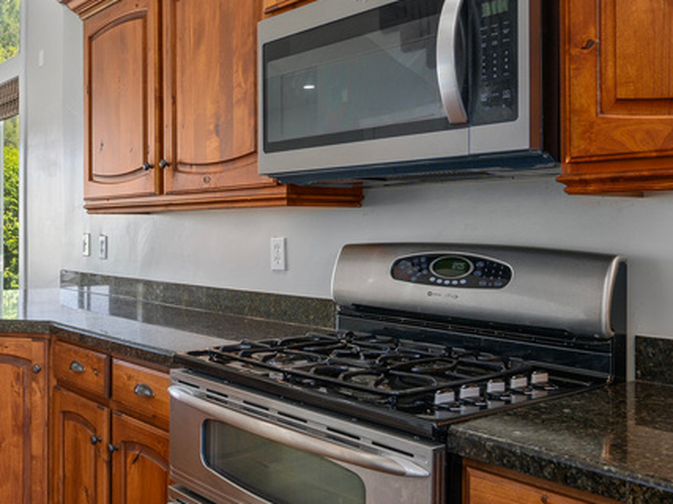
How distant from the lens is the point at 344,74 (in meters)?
1.68

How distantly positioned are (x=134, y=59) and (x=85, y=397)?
1.20 m

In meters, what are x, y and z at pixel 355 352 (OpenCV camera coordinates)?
(0.03, 0.23, 1.68)

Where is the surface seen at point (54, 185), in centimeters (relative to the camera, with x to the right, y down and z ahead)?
(-155, -37, 361)

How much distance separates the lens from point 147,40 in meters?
2.34

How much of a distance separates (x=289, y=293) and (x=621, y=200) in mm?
1039

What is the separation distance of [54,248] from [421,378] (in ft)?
9.20

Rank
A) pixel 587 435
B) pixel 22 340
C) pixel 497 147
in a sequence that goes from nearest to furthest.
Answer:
1. pixel 587 435
2. pixel 497 147
3. pixel 22 340

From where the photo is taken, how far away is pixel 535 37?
1390mm

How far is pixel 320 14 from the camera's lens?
1.69 m

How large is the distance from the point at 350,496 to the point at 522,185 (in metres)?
0.86

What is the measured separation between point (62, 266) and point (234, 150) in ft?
6.32

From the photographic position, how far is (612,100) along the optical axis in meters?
1.37

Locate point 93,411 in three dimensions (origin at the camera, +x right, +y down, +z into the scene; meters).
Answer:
(-0.74, 0.49, 2.04)

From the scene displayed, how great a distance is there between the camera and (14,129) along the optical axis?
447 cm

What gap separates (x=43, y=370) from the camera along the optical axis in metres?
2.27

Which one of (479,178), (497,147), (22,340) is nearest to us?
(497,147)

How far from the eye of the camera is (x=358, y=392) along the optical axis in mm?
1299

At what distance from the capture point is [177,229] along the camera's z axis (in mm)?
2799

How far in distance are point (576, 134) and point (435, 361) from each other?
0.53 meters

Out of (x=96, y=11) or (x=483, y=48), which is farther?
(x=96, y=11)

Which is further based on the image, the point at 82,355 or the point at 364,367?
the point at 82,355

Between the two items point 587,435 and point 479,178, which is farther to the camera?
point 479,178
